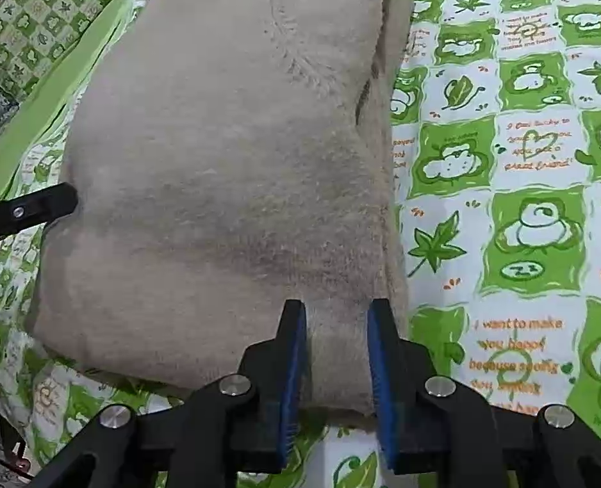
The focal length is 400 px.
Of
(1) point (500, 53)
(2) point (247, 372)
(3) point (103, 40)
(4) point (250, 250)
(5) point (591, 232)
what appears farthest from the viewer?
(3) point (103, 40)

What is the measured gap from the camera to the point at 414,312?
149mm

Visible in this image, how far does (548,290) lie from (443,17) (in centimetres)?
21.0

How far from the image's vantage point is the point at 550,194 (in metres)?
0.135

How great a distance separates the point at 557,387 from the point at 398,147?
14.2cm

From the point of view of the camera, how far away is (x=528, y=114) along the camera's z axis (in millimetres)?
161

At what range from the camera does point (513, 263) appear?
0.131 m

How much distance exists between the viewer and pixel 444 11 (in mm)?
235

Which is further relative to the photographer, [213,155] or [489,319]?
[213,155]

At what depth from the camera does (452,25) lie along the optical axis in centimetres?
22.4

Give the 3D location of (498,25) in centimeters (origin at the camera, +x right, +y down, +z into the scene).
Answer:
(12.5, -13.8, 20.3)

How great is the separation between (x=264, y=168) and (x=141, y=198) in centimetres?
6.9

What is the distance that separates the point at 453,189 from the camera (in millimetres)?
167

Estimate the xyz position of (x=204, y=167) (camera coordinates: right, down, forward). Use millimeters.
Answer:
(-44, -34, 174)

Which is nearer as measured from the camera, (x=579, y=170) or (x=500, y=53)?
(x=579, y=170)

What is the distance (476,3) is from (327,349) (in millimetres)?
252

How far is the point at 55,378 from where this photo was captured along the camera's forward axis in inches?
8.52

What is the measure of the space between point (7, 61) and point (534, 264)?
82.7 centimetres

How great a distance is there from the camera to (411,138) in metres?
0.197

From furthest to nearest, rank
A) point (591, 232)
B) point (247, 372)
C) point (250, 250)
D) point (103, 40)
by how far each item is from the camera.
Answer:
point (103, 40) → point (250, 250) → point (591, 232) → point (247, 372)

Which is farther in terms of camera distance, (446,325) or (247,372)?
(446,325)

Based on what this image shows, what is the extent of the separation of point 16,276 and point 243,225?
0.290m

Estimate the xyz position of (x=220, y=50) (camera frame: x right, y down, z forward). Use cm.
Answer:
(-4.8, -11.0, 20.6)
